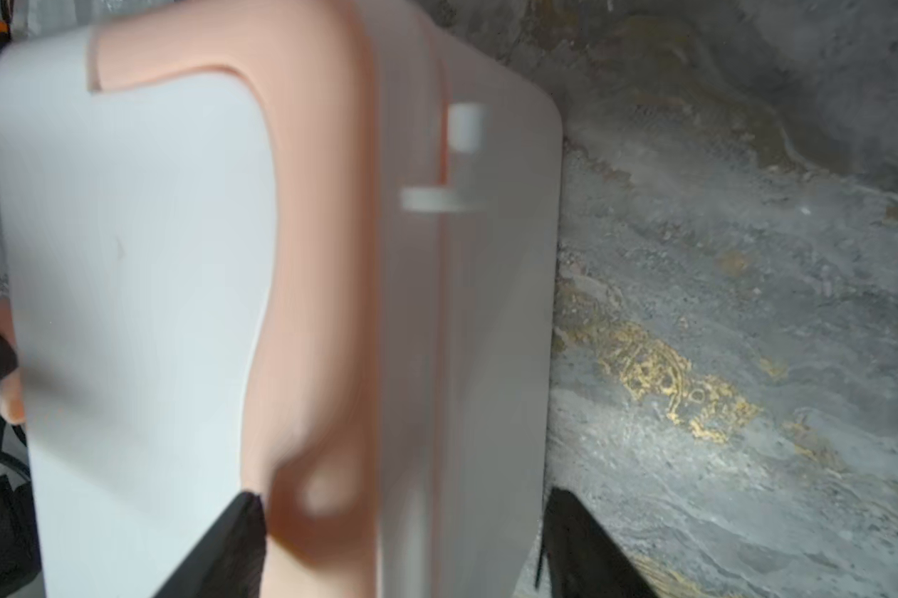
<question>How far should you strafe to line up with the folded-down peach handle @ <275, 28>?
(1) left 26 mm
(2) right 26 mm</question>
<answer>(1)</answer>
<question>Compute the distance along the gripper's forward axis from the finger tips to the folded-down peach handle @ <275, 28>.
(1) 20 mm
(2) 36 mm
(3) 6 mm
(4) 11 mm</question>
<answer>(2)</answer>
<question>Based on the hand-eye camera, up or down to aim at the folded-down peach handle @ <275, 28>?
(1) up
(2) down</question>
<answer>(1)</answer>
